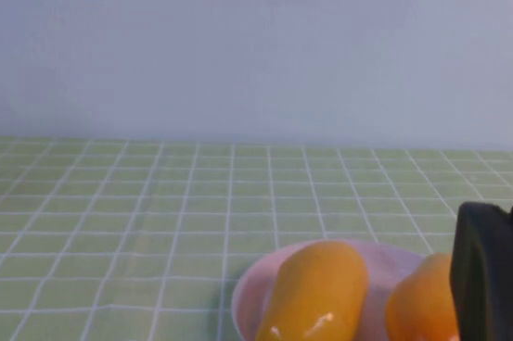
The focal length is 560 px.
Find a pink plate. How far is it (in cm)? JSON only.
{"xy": [390, 262], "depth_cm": 49.0}
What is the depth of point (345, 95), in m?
0.760
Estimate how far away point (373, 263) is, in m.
0.493
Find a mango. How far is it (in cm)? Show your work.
Position in the image: (320, 290)
Edge pixels: (272, 290), (366, 290)
Size in pixels = 366 − 272 = 94 px
Actual size ≈ 6.8 cm
Distance from the camera = focal length × actual size / size in pixels = 560 × 6.8 / 94 = 40.5 cm
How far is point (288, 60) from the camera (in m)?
0.736
